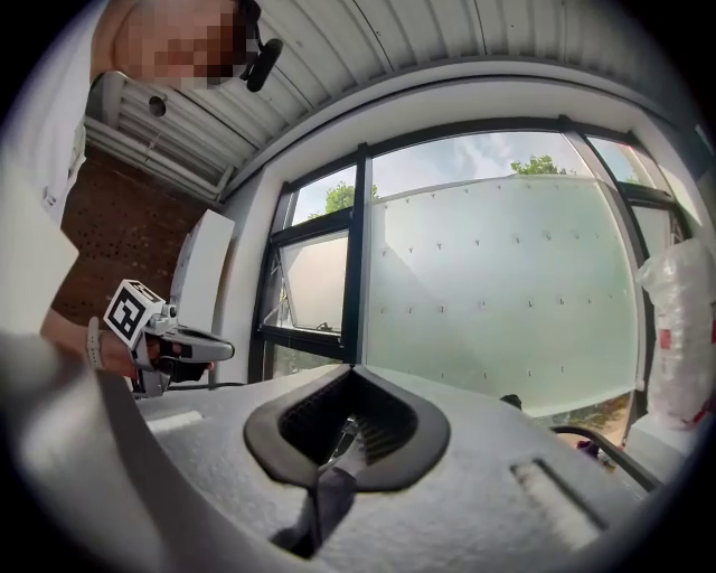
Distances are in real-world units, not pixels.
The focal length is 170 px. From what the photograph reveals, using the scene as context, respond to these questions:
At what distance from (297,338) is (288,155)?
58.34 inches

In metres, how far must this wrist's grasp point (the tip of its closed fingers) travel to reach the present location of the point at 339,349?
0.806

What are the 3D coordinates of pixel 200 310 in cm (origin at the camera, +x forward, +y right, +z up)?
(89.0, -103.8, -18.8)

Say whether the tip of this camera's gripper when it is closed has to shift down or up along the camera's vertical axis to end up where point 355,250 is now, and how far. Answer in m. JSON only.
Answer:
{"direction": "up", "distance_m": 0.233}

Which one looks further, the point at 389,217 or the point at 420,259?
the point at 389,217

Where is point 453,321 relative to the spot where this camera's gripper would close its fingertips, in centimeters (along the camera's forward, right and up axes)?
(58.1, 45.6, -12.4)

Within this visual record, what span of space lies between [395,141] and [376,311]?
124.2cm

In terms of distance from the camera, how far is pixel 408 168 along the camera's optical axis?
981 mm

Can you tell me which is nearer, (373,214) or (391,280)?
(391,280)

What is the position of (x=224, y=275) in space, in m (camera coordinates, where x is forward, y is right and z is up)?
(1.152, -1.048, 0.056)

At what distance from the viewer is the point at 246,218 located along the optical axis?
1.183 metres

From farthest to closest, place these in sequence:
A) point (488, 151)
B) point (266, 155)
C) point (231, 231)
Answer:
point (266, 155), point (231, 231), point (488, 151)

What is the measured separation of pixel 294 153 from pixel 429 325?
161.7 centimetres

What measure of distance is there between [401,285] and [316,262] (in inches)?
27.05

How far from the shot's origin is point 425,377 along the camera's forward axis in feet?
2.263

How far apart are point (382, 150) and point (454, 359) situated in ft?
4.743

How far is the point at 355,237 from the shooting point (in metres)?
0.929

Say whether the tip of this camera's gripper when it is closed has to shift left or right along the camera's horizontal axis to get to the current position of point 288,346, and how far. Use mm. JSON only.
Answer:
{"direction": "left", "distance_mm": 434}

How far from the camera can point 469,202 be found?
74.5cm

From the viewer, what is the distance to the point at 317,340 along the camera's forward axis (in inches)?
36.57

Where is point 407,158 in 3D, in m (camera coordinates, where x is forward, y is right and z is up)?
(1.003, 0.377, 0.884)

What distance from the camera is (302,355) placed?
1.135 metres

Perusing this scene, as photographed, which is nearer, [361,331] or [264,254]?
[361,331]

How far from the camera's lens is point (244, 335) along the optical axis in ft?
3.827

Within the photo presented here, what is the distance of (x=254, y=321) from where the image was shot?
1.238 meters

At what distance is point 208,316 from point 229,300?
19.1 cm

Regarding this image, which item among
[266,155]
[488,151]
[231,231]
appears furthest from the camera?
[266,155]
